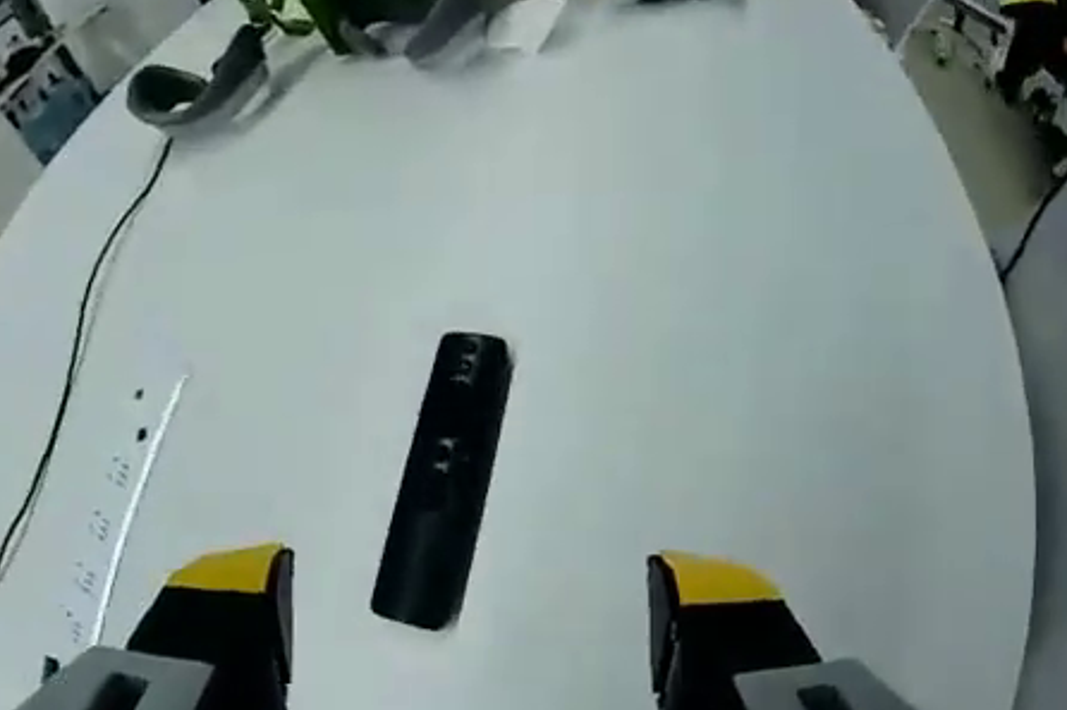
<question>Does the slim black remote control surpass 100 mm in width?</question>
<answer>No.</answer>
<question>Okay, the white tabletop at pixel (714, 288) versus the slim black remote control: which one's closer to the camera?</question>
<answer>The slim black remote control.</answer>
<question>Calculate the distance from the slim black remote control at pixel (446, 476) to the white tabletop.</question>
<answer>Approx. 180 mm.</answer>
